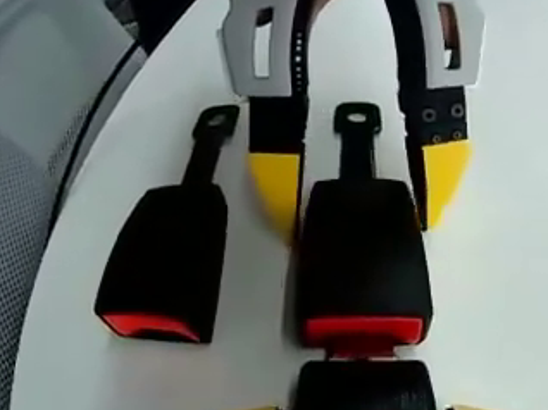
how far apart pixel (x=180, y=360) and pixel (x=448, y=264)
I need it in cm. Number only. 13.2
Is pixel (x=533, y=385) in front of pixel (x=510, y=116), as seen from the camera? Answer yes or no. yes
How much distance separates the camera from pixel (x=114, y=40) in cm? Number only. 31.1
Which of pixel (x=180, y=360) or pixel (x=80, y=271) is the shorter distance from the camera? pixel (x=180, y=360)
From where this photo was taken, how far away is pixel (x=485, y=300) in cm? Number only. 14.1
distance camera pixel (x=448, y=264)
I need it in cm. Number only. 15.6
